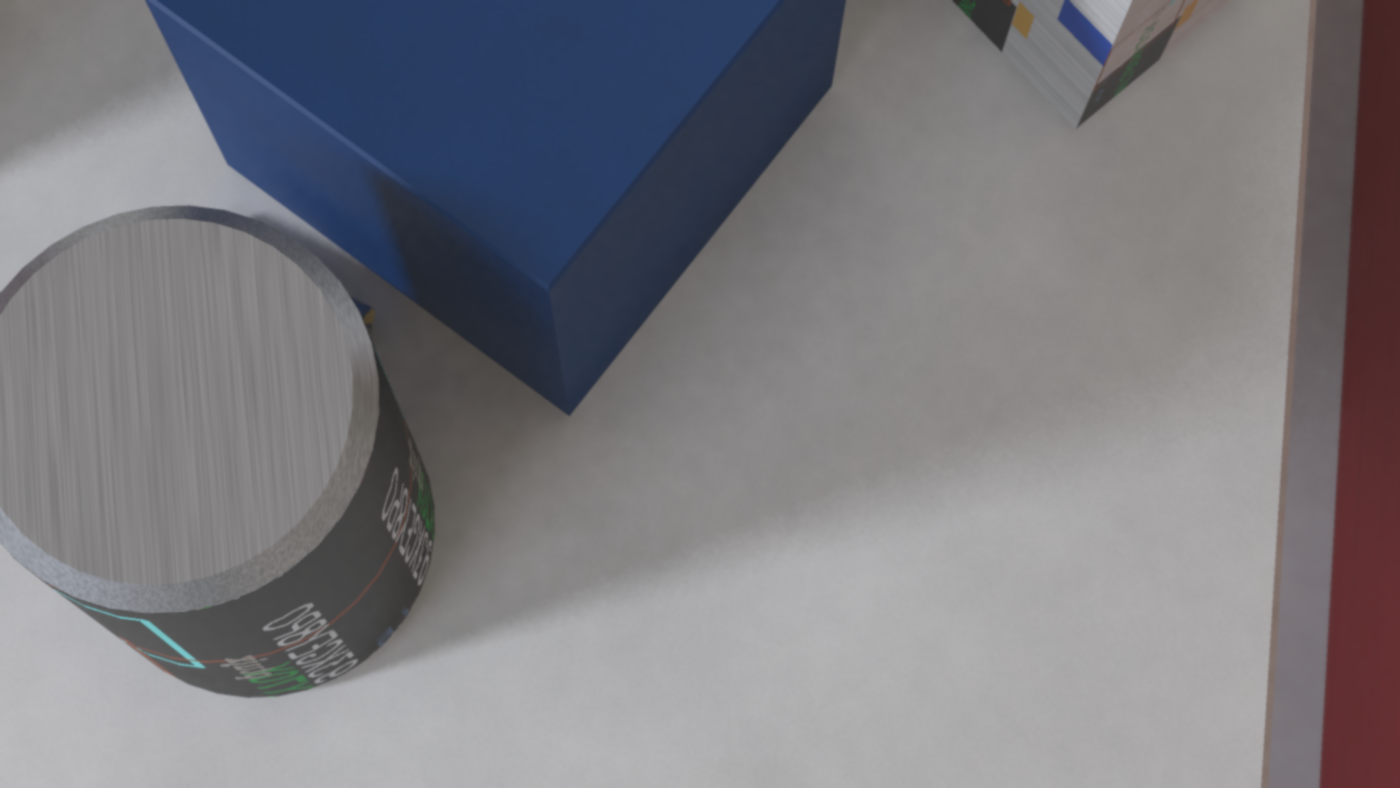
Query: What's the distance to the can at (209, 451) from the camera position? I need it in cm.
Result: ~40.8 cm
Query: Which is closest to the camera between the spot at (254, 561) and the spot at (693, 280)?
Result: the spot at (254, 561)
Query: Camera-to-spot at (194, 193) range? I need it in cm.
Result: ~53.7 cm
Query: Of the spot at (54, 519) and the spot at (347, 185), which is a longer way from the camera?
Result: the spot at (347, 185)
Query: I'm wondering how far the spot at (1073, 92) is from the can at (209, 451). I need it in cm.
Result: ~22.2 cm
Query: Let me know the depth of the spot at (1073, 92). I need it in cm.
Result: ~53.0 cm
